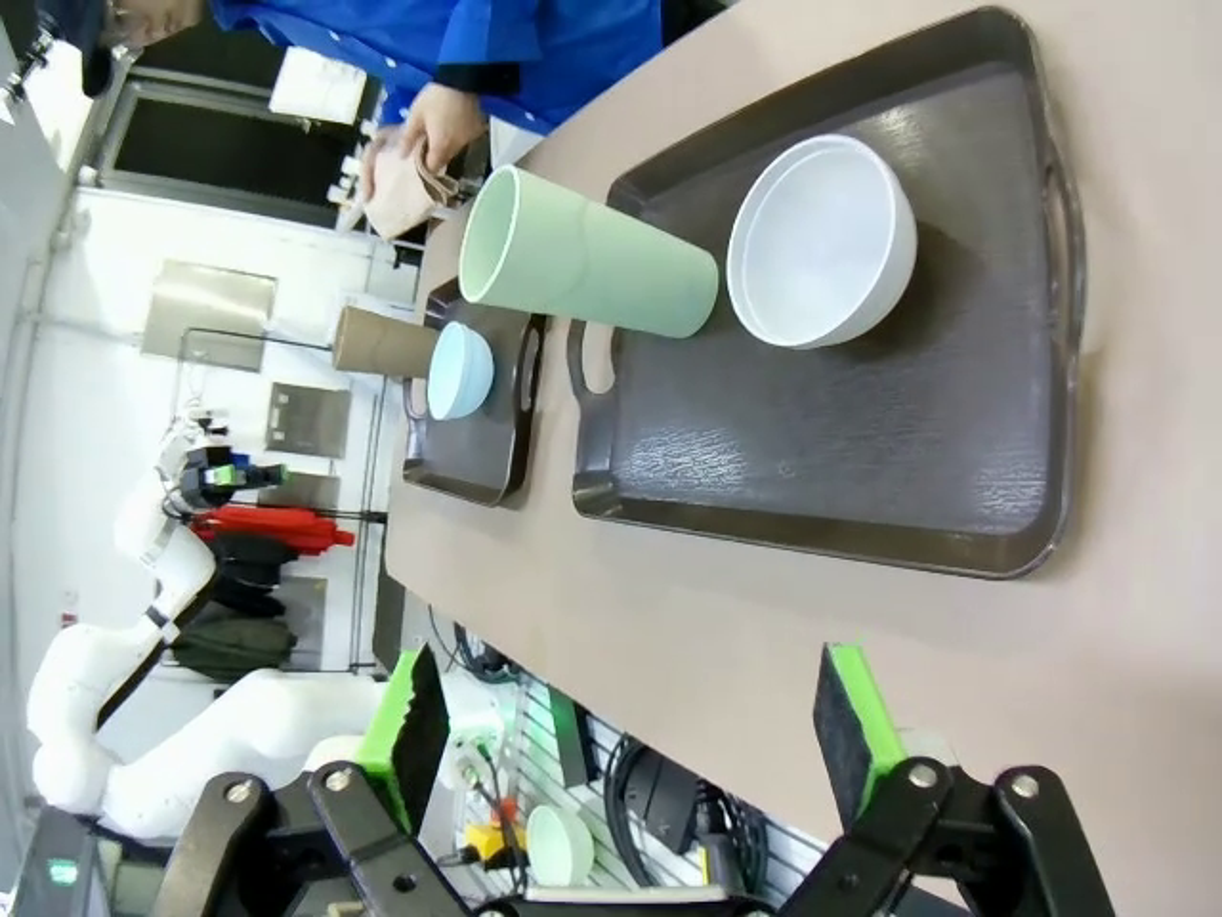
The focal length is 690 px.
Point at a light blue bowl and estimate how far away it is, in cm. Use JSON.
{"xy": [461, 371], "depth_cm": 72.5}
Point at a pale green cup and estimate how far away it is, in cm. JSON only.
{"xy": [545, 249], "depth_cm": 38.2}
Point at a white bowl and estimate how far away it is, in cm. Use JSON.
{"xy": [821, 258], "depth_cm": 37.3}
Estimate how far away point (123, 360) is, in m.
3.375
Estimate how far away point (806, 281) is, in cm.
37.7
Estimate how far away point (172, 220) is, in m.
3.410
